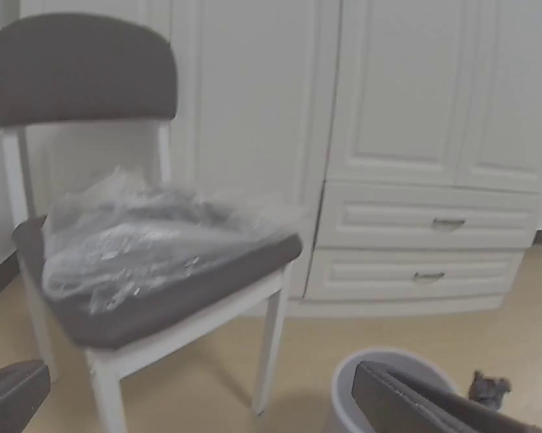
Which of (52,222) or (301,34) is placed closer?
(52,222)

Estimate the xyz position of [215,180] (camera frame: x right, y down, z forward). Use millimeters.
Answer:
(-139, -93, 842)

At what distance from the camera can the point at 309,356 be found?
2.950ft

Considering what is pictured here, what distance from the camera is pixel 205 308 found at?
1.257 feet

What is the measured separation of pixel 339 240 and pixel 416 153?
12.37 inches

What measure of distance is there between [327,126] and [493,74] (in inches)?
20.35

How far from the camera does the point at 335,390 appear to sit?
0.514m

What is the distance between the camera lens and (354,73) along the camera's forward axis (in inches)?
31.00

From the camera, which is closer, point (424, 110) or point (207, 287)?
point (207, 287)

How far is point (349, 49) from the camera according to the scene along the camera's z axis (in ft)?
2.508

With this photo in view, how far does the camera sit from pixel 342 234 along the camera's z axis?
3.070 feet

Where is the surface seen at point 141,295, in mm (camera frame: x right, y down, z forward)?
(-134, 85, 334)

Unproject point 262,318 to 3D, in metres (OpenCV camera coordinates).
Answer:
(-0.021, 0.315, 1.031)

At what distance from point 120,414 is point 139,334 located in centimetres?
14.5

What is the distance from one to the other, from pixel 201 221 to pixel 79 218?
204mm

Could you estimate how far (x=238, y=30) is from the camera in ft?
2.338

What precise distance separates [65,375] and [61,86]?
0.670 metres

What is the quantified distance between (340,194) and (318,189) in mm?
58

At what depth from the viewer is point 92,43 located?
51.8 centimetres

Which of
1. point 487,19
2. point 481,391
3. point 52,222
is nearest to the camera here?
point 52,222

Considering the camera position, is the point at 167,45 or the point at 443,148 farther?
the point at 443,148

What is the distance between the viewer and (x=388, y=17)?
745mm

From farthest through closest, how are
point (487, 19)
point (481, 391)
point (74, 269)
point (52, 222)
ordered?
1. point (487, 19)
2. point (481, 391)
3. point (52, 222)
4. point (74, 269)
